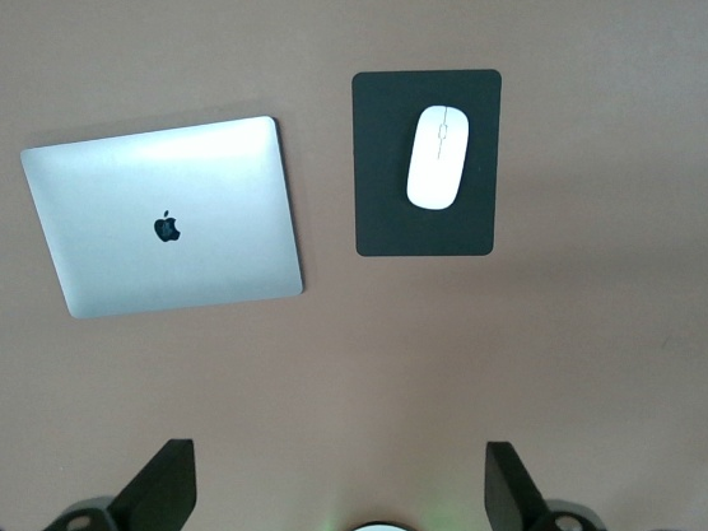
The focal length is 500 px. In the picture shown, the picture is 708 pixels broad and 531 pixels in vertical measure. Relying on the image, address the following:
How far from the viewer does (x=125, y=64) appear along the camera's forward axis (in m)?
0.564

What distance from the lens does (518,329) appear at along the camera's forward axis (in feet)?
2.016

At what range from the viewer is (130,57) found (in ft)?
1.843

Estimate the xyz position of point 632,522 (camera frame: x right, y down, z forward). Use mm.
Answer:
(401, 371, 680)

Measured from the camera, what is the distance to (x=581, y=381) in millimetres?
628

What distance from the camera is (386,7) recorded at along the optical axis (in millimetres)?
531

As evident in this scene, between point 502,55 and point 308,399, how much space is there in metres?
0.480

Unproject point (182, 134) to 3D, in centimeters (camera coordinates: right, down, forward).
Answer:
(-19.4, -14.9, 57.1)

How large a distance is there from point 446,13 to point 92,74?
39.9 cm

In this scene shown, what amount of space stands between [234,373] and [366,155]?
0.330 meters

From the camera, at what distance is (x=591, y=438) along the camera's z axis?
649mm

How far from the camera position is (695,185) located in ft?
1.826

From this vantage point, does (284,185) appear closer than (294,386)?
Yes

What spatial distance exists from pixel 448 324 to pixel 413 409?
0.130m

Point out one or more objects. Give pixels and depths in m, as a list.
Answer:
- mouse [437,155]: 0.541 m

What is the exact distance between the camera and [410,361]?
2.084 feet

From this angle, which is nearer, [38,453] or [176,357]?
[176,357]

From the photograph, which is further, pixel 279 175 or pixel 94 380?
pixel 94 380
